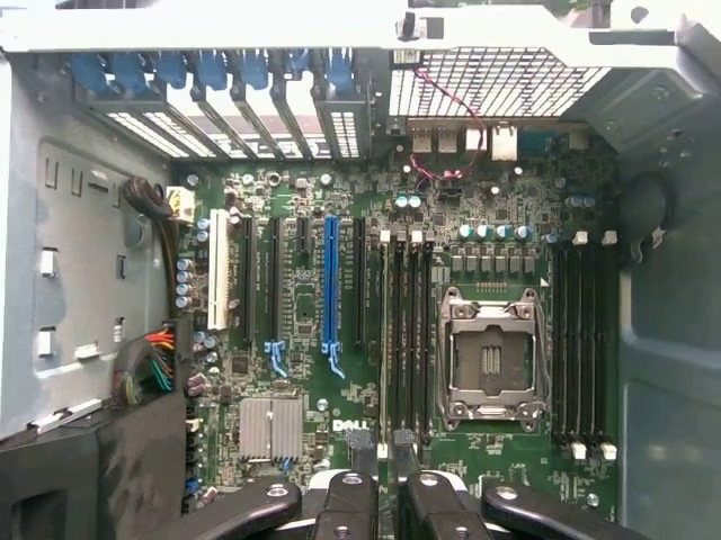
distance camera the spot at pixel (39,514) The spot at pixel (39,514) sits about 19.7 cm away.
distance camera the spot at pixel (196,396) The spot at pixel (196,396) sits about 33.0 cm away.
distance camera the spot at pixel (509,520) The spot at pixel (509,520) sits about 8.2 cm away.
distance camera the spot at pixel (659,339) The spot at pixel (659,339) sits about 27.9 cm away.
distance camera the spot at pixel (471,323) The spot at pixel (471,323) sits about 31.7 cm away.
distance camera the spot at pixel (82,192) The spot at pixel (82,192) sits about 23.8 cm away.
